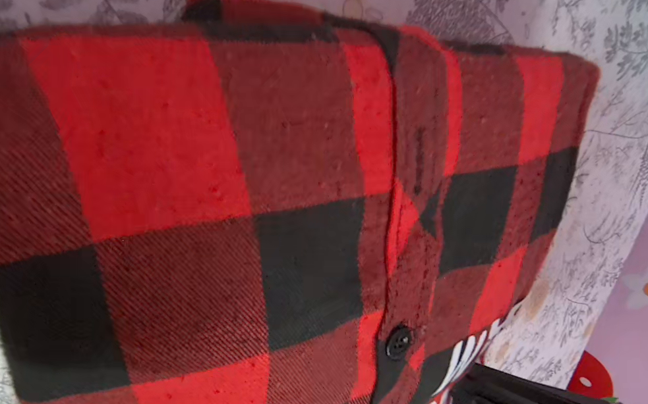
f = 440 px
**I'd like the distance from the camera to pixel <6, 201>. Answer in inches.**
Roughly 3.0 inches.

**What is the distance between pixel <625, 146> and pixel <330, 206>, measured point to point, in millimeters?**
Roughly 417 millimeters.

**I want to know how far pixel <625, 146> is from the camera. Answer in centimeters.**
Roughly 44.7 centimeters.

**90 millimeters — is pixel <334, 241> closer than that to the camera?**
No.

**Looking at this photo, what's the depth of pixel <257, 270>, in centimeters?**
Roughly 11.1 centimeters.

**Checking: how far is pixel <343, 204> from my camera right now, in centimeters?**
Roughly 12.8 centimeters.

